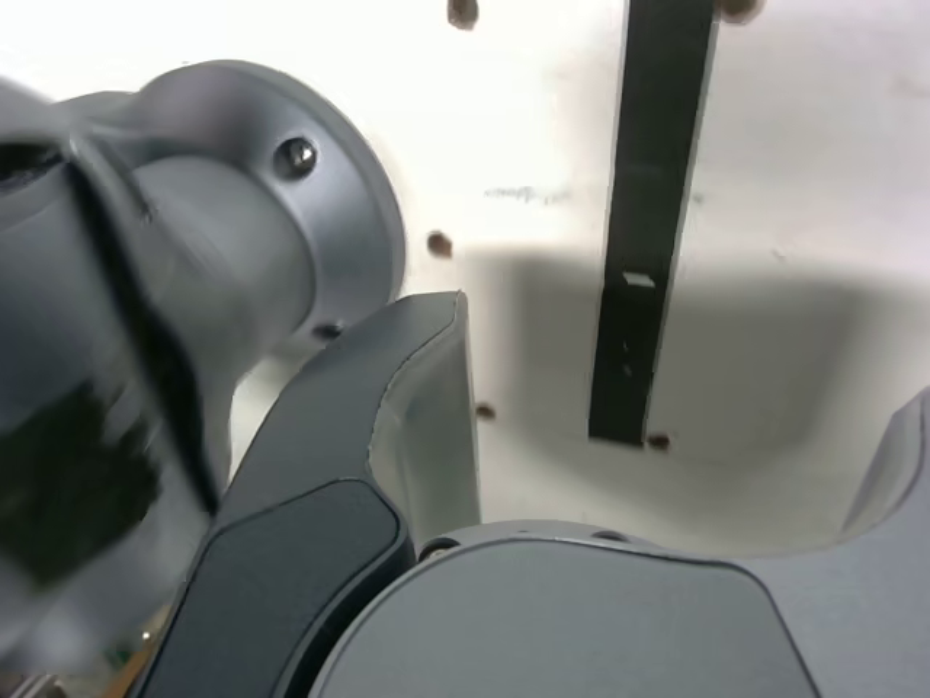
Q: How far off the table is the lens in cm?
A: 15.6 cm
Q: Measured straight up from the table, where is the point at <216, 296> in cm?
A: 6.2 cm
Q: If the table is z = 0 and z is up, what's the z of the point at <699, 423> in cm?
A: 0.0 cm
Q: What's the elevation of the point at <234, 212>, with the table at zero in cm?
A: 3.8 cm
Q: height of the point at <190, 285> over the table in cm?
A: 6.7 cm
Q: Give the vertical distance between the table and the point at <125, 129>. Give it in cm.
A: 2.3 cm
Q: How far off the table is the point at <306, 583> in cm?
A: 12.9 cm
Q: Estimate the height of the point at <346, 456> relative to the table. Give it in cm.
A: 11.1 cm
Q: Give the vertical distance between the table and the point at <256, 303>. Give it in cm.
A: 5.1 cm
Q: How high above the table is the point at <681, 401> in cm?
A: 0.0 cm
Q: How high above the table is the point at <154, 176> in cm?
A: 4.0 cm
